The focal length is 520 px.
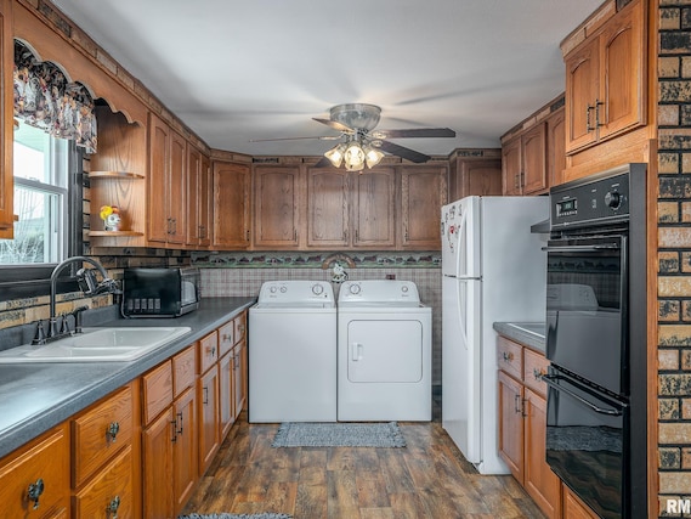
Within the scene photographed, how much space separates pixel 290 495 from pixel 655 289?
6.71 ft

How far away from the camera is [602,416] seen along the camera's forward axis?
5.99 ft

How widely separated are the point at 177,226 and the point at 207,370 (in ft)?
3.55

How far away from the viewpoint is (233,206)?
442 cm

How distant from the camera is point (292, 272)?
4.77m

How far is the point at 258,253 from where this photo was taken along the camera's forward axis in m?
4.77

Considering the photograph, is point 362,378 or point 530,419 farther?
point 362,378

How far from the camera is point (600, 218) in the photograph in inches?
73.2

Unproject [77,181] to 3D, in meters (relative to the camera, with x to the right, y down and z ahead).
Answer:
(-1.40, -0.40, 2.66)

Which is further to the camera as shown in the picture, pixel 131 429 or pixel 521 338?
pixel 521 338

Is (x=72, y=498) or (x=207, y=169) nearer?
(x=72, y=498)

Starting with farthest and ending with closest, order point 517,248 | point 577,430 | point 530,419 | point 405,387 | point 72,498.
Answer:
point 405,387, point 517,248, point 530,419, point 577,430, point 72,498

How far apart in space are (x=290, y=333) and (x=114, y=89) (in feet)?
7.20

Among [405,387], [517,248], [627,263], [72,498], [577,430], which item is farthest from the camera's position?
[405,387]

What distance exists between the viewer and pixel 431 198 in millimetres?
4550

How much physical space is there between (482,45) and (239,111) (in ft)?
5.15

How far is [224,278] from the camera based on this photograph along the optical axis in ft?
15.6

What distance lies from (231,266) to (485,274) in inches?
101

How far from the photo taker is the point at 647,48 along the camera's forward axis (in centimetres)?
171

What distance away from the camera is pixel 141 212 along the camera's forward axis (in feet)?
9.16

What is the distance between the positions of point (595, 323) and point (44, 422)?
1.75 m

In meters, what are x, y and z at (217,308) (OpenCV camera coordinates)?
(-0.92, 0.35, 3.68)

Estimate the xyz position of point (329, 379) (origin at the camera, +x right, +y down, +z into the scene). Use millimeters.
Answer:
(-123, 931, 3987)
